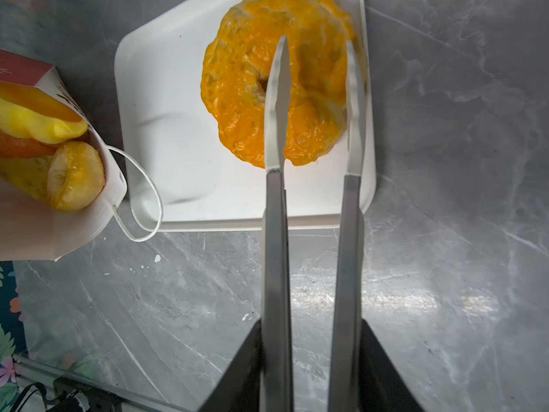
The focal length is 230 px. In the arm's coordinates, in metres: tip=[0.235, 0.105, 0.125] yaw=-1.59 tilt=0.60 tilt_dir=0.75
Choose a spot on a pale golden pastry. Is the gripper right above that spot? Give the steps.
Pale golden pastry: pixel (316, 24)
Going straight down, the gripper lands at: (307, 331)
Error right in the image ≈ -0.027 m (measured in the arm's xy plane; from this camera angle, the point appears right of the landing spot)
Error up in the image ≈ 0.161 m
Image right, in the arm's axes = (cos(yaw), sin(yaw)) = (cos(-1.59), sin(-1.59)) = (-0.019, -1.000)
Image up, in the arm's axes = (-sin(yaw), cos(yaw)) = (1.000, -0.019)
Move = error right * image right + error up * image up = -0.027 * (-0.019, -1.000) + 0.161 * (1.000, -0.019) = (0.162, 0.024) m
Goal = tip + move = (0.235, 0.105) + (0.162, 0.024) = (0.397, 0.129) m
Distance to move = sqrt(0.162^2 + 0.024^2) = 0.164 m
Lined up (within 0.02 m)? 0.164 >= 0.02, so no
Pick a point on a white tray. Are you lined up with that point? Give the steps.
White tray: pixel (210, 186)
Going straight down, the gripper lands at: (307, 331)
Error right in the image ≈ -0.166 m
Error up in the image ≈ 0.056 m
Image right, in the arm's axes = (cos(yaw), sin(yaw)) = (cos(-1.59), sin(-1.59)) = (-0.019, -1.000)
Image up, in the arm's axes = (-sin(yaw), cos(yaw)) = (1.000, -0.019)
Move = error right * image right + error up * image up = -0.166 * (-0.019, -1.000) + 0.056 * (1.000, -0.019) = (0.059, 0.165) m
Goal = tip + move = (0.235, 0.105) + (0.059, 0.165) = (0.294, 0.270) m
Distance to move = sqrt(0.059^2 + 0.165^2) = 0.175 m
Lined up (within 0.02 m)? 0.175 >= 0.02, so no
